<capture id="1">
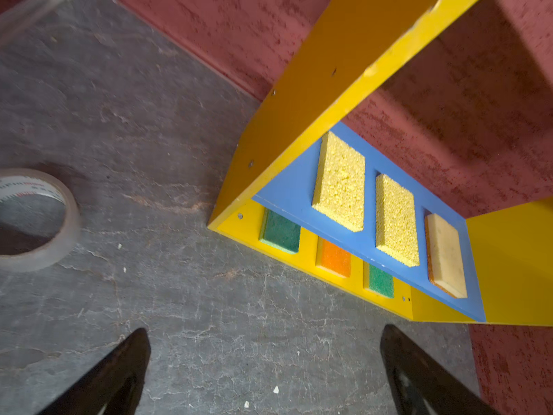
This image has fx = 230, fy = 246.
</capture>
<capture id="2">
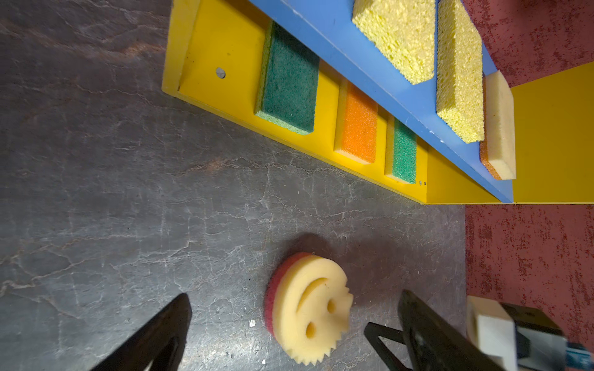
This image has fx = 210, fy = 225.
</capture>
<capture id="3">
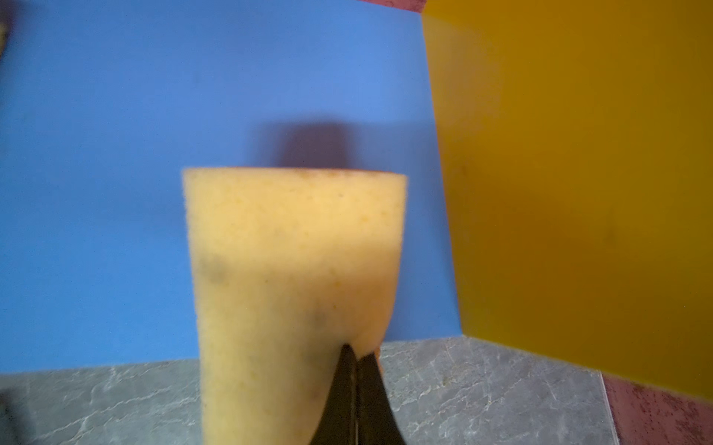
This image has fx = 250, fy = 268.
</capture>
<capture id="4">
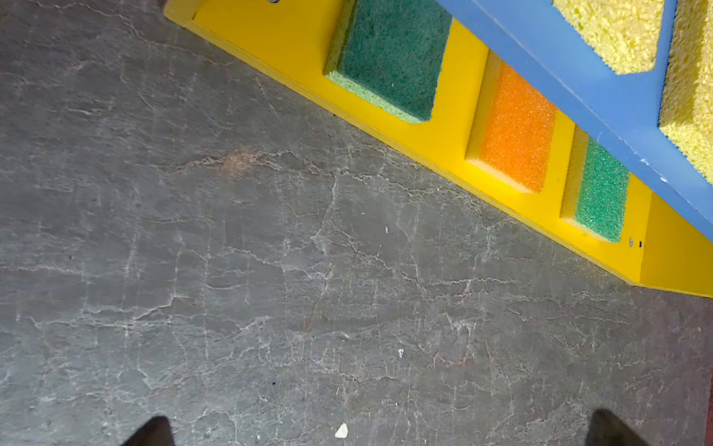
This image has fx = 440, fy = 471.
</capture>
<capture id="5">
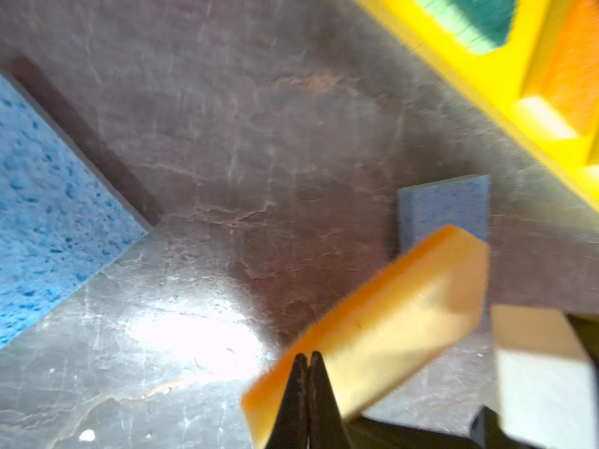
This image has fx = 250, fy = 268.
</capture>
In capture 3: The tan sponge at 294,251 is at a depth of 8.0cm.
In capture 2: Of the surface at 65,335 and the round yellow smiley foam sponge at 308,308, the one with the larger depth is the round yellow smiley foam sponge at 308,308.
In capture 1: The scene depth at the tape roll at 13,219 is 24.4cm.
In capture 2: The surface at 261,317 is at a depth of 23.1cm.
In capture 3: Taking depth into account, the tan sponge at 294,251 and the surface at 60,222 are 10.1cm apart.
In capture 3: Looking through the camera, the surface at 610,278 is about 7.2cm away.
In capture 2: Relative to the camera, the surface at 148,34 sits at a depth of 19.0cm.
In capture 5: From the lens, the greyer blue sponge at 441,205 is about 17.3cm away.
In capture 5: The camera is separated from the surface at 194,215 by 13.3cm.
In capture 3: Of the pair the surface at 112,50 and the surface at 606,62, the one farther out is the surface at 112,50.
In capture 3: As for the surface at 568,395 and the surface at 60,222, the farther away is the surface at 568,395.
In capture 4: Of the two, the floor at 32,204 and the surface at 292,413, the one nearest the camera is the floor at 32,204.
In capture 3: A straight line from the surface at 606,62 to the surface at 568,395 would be 36.0cm long.
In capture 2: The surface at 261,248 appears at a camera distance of 23.7cm.
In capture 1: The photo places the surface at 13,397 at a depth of 20.6cm.
